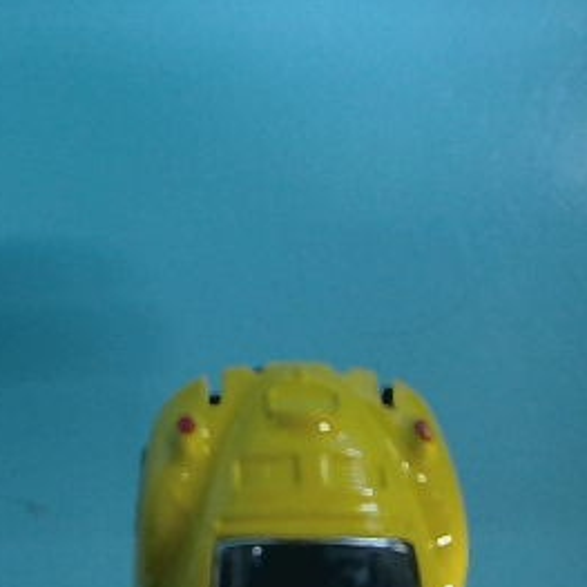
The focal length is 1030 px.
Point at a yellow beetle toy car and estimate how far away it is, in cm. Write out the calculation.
Pixel: (300, 570)
Opposite edges: (139, 545), (467, 545)
Apparent size = 467 - 139 = 328 px
Real size: about 4.2 cm
Distance = focal length * real size / apparent size = 1030 * 4.2 / 328 = 13.2 cm
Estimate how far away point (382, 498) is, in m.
0.126
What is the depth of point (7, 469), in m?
0.231
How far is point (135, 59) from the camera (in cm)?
22.0
